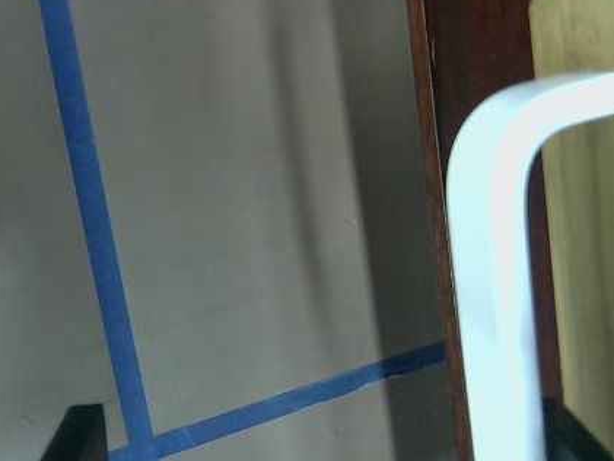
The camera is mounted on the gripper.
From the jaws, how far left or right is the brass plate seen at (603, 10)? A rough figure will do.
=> 65 millimetres right.
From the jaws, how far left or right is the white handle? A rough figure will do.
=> 36 millimetres right.
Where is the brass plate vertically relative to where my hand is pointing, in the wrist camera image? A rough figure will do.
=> 94 millimetres up.
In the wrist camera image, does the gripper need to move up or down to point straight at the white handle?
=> Up.
